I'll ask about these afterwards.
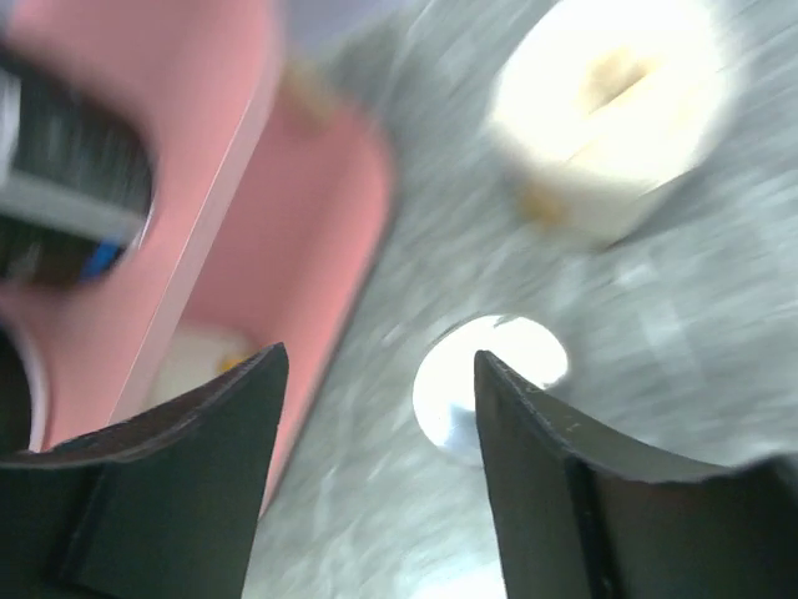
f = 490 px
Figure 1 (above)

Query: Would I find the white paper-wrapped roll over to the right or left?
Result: right
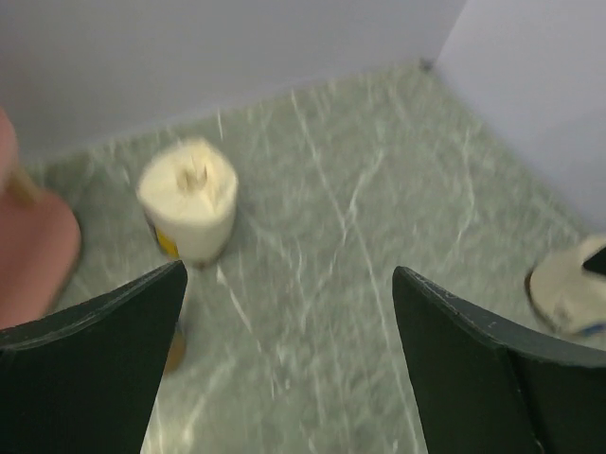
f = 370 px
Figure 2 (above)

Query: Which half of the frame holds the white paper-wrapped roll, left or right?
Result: left
